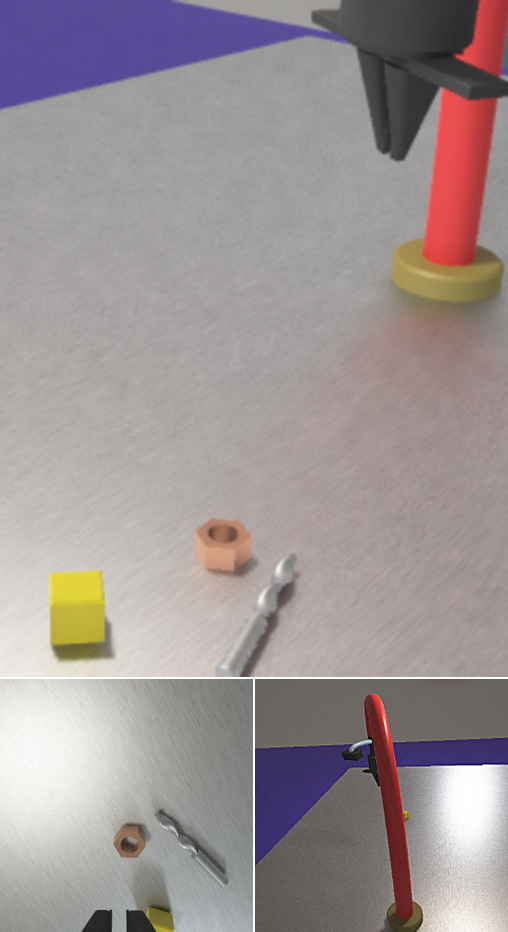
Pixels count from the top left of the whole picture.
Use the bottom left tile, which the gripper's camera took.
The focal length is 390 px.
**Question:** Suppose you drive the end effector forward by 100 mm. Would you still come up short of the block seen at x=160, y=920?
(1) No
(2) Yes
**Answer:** (2)

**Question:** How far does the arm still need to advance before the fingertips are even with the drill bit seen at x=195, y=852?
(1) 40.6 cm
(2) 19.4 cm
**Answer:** (2)

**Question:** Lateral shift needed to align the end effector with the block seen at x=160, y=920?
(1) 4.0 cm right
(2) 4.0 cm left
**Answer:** (1)

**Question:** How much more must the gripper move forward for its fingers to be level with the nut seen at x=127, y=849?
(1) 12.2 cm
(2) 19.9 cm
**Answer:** (2)

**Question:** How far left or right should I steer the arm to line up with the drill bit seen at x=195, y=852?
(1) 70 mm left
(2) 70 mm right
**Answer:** (2)

